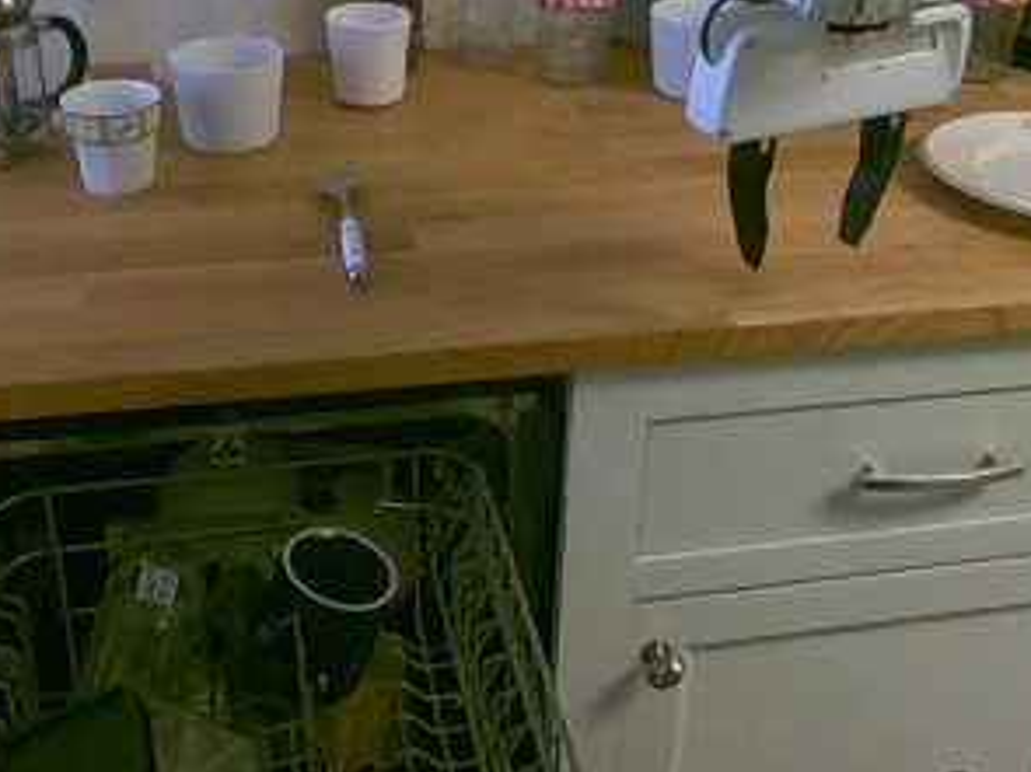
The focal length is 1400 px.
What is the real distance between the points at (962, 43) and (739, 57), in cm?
17.4
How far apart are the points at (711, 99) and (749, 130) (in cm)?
3.4
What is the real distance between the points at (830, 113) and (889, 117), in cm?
5.9
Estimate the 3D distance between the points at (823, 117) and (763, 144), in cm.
4.2
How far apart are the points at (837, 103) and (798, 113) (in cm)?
3.0
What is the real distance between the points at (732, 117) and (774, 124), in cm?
3.4
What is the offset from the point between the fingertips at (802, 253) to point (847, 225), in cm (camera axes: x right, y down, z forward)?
3.5, -1.9, 1.5
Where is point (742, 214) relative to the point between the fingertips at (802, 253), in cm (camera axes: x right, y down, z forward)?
-4.8, -2.6, -3.5
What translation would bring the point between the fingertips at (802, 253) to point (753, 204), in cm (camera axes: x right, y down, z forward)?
-4.5, -3.2, -5.0
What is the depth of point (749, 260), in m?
0.915
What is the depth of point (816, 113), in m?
0.870
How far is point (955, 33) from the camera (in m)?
0.890
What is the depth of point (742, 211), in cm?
90.3
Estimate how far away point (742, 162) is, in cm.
88.4
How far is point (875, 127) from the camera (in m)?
0.914
